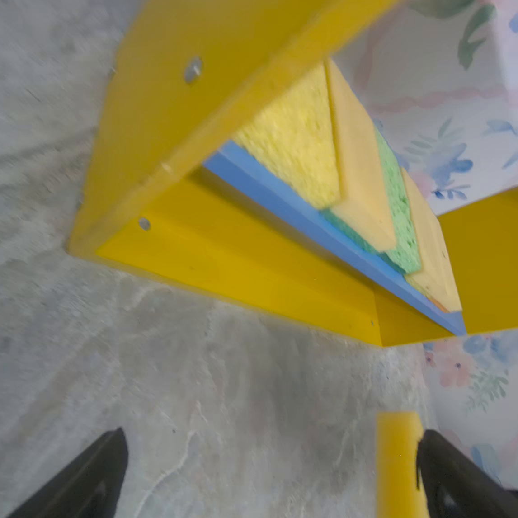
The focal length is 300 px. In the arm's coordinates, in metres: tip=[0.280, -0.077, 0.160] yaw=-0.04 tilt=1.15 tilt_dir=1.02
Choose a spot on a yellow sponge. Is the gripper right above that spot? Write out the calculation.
Yellow sponge: pixel (285, 138)
Going straight down, the gripper lands at: (82, 443)
Gap right in the picture ≈ 0.001 m
Gap up in the picture ≈ 0.118 m
Picture right, in the arm's axes = (cos(yaw), sin(yaw)) = (cos(-0.04), sin(-0.04)) = (0.999, -0.040)
Picture up, in the arm's axes = (-sin(yaw), cos(yaw)) = (0.040, 0.999)
Move = gap right * picture right + gap up * picture up = 0.001 * (0.999, -0.040) + 0.118 * (0.040, 0.999) = (0.006, 0.118) m
Goal = tip + move = (0.280, -0.077) + (0.006, 0.118) = (0.286, 0.041) m
Length of the move = sqrt(0.006^2 + 0.118^2) = 0.118 m
Lined up (within 0.02 m)? 0.118 >= 0.02, so no
